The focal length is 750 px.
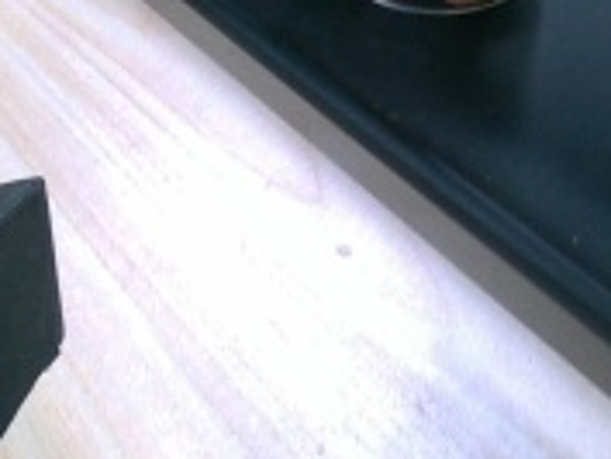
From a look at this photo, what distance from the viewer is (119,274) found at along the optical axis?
17.5cm

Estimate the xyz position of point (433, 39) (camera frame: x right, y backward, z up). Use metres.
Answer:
(0.034, -0.193, 0.050)

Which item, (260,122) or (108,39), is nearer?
(260,122)

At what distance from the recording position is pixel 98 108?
202 mm

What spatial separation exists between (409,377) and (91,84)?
118mm

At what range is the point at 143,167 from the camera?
19.0cm

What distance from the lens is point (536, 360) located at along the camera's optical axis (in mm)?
155

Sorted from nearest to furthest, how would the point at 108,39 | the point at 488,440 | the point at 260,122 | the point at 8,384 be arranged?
1. the point at 8,384
2. the point at 488,440
3. the point at 260,122
4. the point at 108,39

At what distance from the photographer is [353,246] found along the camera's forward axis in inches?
6.81

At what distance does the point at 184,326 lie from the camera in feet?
0.545

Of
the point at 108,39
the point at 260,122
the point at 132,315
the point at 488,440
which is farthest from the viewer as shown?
the point at 108,39

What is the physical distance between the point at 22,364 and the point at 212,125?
4.63 inches

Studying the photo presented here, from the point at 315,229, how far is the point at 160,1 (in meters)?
0.095

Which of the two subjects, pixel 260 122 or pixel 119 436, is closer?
pixel 119 436

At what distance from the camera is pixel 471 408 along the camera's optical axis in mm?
152

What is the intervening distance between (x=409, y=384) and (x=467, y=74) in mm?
80

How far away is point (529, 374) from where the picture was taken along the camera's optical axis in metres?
0.154

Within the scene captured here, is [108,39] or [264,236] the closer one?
[264,236]

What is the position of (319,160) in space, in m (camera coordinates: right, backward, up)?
(0.004, -0.186, 0.017)

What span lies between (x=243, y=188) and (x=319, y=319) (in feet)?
0.131

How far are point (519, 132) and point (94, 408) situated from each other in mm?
112

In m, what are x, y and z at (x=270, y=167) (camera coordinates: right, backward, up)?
(-0.008, -0.187, 0.016)

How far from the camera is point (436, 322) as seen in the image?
16.2cm
